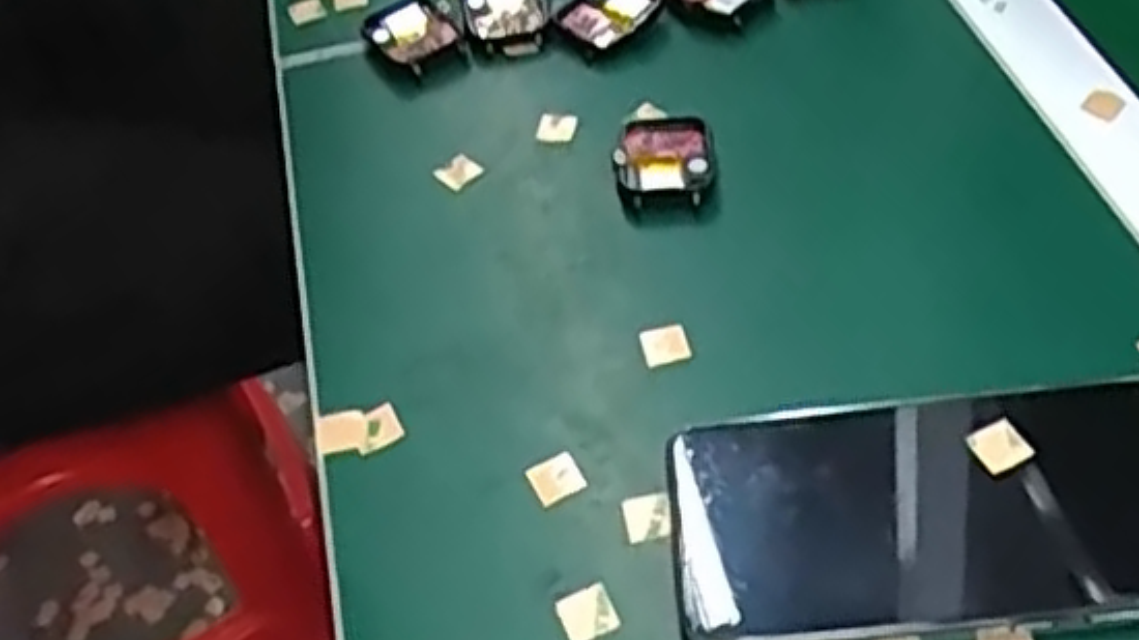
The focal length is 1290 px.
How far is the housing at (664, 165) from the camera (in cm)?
50.6
